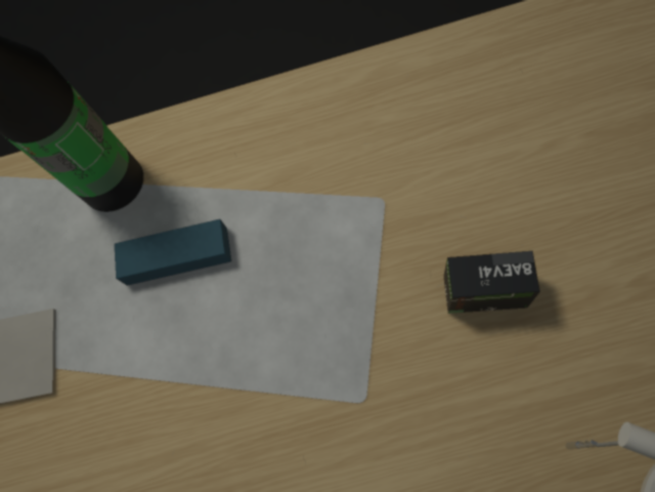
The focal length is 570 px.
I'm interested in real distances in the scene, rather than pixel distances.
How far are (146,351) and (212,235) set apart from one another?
0.136m

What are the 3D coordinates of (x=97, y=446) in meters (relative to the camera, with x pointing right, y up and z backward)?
(-0.225, -0.196, -0.557)

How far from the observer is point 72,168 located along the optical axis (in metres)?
0.558

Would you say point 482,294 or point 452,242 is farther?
point 452,242

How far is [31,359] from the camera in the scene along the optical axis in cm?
59.1

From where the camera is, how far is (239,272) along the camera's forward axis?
1.975 ft

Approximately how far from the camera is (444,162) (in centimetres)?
61.9

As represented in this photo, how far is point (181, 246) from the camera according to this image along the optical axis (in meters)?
0.592

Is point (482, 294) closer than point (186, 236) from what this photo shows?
Yes

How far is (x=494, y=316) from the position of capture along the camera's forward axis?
21.78 inches

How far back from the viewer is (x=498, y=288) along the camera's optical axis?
0.504 metres

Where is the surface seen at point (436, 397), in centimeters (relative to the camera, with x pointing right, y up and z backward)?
(10.2, -14.2, -53.3)

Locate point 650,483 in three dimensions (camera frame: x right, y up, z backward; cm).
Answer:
(27.0, -19.8, -47.5)

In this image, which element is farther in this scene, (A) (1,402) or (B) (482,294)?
(A) (1,402)

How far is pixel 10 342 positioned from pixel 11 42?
31.0 centimetres

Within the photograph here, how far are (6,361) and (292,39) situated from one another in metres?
1.486

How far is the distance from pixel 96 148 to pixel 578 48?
1.762ft

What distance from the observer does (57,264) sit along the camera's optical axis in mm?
633

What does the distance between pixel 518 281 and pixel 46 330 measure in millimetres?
479

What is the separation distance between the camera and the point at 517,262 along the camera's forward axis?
1.672 feet

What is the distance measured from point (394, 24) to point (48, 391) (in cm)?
157.4
